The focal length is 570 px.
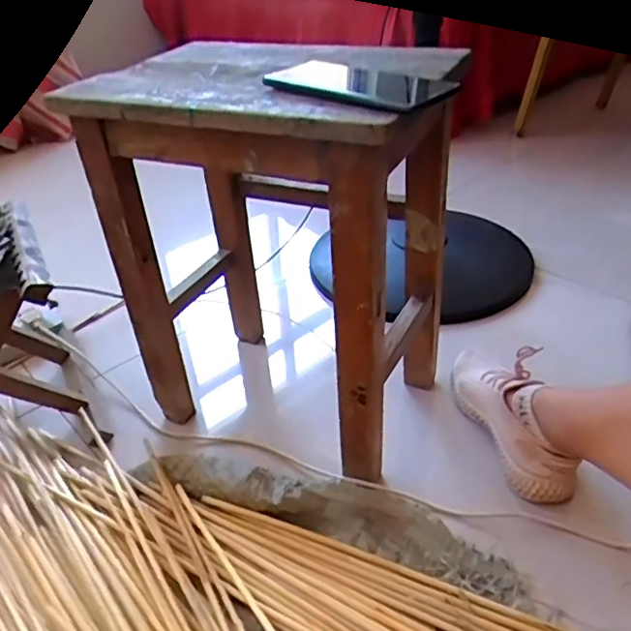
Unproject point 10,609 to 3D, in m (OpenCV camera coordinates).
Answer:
(-0.276, 0.265, 0.517)

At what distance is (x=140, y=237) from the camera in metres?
0.627

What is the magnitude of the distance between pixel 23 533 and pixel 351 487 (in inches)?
13.58

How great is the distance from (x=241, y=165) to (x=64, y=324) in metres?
0.638

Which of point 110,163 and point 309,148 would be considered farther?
point 110,163

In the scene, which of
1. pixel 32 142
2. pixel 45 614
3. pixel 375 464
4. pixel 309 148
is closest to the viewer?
pixel 309 148

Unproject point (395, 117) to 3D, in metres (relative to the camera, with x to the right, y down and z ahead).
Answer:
(0.057, -0.141, 0.407)

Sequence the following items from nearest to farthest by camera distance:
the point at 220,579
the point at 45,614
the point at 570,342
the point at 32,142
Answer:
the point at 45,614 < the point at 220,579 < the point at 570,342 < the point at 32,142

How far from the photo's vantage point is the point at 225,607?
1.827 feet

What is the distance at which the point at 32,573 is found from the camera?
0.554 m

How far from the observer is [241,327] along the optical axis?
91.6cm

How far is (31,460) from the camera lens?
2.286ft

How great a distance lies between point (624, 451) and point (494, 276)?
2.186ft

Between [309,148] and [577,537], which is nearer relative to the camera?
[309,148]

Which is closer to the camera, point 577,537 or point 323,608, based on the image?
point 323,608

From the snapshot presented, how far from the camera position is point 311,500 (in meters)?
0.618

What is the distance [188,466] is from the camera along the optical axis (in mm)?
669

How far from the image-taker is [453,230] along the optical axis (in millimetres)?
1122

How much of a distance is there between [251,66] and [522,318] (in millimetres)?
708

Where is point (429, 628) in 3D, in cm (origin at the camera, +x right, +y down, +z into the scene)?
(10.7, 29.4, 53.9)

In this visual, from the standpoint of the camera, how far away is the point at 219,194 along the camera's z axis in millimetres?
770

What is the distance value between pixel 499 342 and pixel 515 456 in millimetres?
453

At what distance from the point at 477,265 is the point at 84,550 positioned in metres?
0.835
